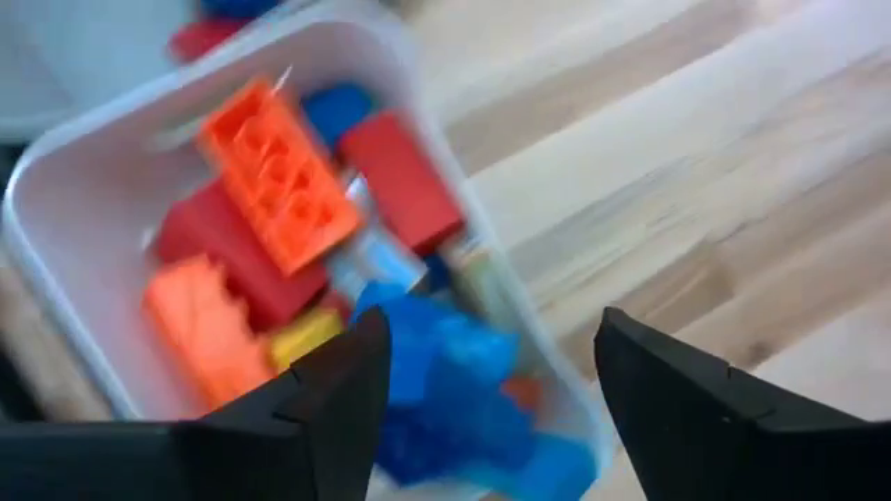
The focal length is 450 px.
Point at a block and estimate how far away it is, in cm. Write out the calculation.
Pixel: (320, 238)
Edge pixels: (229, 99), (325, 251)
Apparent size = √((325 - 229)² + (251 - 99)²) = 180 px
Real size ≈ 6.5 cm
Distance = focal length · real size / apparent size = 450 · 6.5 / 180 = 16.2 cm
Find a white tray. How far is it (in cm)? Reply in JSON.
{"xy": [84, 181], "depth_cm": 15.3}
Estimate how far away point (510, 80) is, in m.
0.242
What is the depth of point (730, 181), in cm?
25.9
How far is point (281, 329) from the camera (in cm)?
17.4
